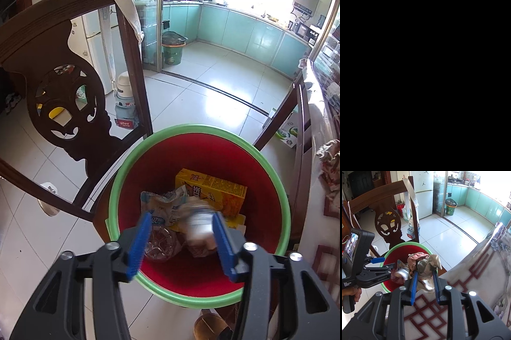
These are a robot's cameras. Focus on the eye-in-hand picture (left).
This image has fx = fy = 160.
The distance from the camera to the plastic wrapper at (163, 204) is 28 cm.
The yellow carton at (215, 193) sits 27 cm from the camera.
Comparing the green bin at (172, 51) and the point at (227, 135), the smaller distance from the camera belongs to the point at (227, 135).
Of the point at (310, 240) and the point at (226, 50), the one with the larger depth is the point at (226, 50).
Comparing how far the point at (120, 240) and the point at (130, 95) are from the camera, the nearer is the point at (120, 240).
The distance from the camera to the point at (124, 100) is 42 cm.
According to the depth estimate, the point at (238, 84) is 141 cm from the camera.
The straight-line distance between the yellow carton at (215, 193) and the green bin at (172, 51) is 172 cm.
